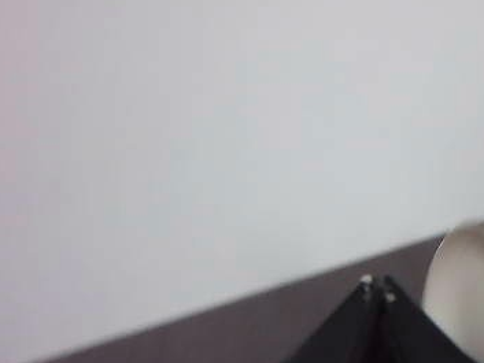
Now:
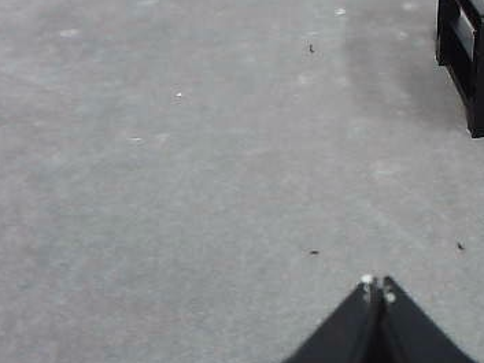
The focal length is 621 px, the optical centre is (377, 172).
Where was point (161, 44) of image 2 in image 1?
out of view
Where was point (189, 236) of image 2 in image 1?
out of view
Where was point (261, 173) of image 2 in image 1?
out of view
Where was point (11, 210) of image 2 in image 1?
out of view
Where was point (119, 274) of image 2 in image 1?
out of view
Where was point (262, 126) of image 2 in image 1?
out of view
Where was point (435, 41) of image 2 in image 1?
out of view
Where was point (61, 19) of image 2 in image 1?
out of view
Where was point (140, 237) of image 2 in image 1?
out of view
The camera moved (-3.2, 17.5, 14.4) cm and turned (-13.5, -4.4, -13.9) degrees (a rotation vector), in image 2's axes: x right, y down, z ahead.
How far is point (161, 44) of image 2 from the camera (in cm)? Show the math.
Same point in image 1: out of view, so can't triangulate
Estimated depth ≈ 49.8 cm
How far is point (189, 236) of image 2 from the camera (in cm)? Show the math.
Same point in image 1: out of view, so can't triangulate
Estimated depth ≈ 31.2 cm
